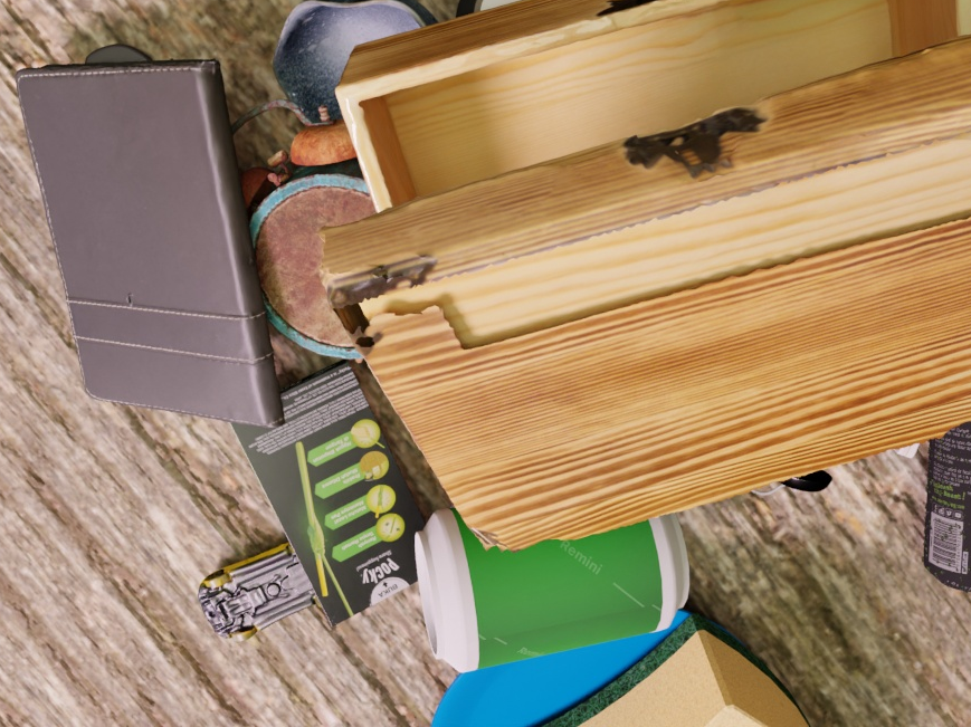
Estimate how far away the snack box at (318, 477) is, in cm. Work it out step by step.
Opposite edges: (287, 388), (389, 597)
True size ≈ 14.8 cm
Size in the image = √((389 - 287)² + (597 - 388)²) = 233 px
Focal length ≈ 1030 px
Depth = focal length · true size / size in the image = 1030 · 14.8 / 233 = 65.4 cm
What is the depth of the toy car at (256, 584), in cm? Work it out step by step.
Opposite edges: (205, 617), (302, 567)
True size ≈ 7.2 cm
Size in the image = √((302 - 205)² + (617 - 567)²) = 109 px
Depth = focal length · true size / size in the image = 1030 · 7.2 / 109 = 68.0 cm
